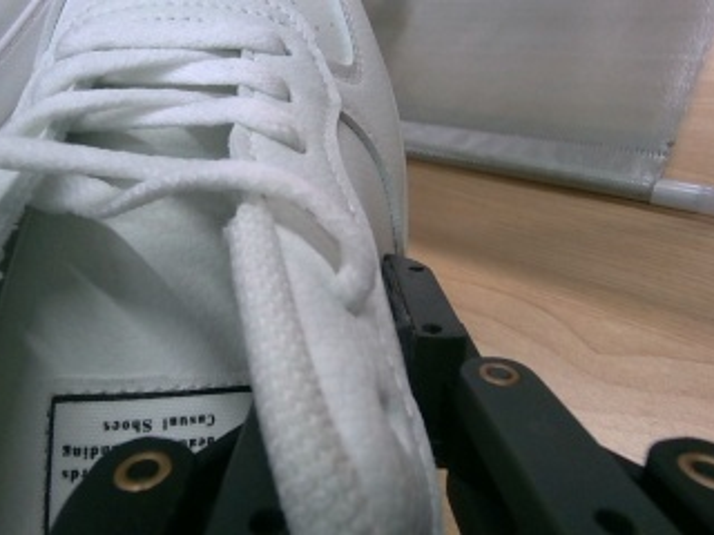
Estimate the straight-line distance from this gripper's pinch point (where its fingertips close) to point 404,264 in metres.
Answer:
0.011

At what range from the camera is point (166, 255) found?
91 mm

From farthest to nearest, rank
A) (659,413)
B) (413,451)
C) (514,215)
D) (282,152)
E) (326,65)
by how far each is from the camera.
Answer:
1. (514,215)
2. (659,413)
3. (326,65)
4. (282,152)
5. (413,451)

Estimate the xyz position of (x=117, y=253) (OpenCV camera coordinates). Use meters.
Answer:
(-0.046, -0.003, 0.091)

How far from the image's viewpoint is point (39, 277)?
91mm

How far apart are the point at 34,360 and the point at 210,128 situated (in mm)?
56

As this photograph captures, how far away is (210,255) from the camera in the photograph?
0.091m

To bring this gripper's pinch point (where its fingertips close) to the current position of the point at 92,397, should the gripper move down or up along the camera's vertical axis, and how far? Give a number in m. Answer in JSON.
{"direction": "down", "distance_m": 0.018}

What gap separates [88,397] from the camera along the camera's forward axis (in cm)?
8.8

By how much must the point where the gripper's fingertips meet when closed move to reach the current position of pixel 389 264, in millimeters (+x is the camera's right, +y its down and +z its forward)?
(5, -7, 1)

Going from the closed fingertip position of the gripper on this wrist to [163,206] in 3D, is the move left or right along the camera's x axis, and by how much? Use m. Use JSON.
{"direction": "left", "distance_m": 0.039}

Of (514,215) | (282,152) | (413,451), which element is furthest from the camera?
(514,215)

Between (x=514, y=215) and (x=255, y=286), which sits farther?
(x=514, y=215)

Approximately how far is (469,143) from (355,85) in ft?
0.515

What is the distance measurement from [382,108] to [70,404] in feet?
0.353

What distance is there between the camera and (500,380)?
7.5 centimetres

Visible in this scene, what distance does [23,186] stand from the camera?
8.1cm

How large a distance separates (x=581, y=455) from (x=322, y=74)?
0.292 feet

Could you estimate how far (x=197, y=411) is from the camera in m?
0.088

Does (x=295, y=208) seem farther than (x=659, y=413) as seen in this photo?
No

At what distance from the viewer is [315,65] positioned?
0.108 metres

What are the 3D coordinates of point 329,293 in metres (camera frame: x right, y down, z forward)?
(-0.004, 0.004, 0.072)

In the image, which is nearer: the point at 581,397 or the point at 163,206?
the point at 163,206

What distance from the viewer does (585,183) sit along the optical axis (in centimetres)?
23.1

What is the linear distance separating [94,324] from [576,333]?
0.572 ft

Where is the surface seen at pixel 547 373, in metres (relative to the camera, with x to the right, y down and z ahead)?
(0.073, 0.041, 0.191)

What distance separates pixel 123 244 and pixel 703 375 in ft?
0.631
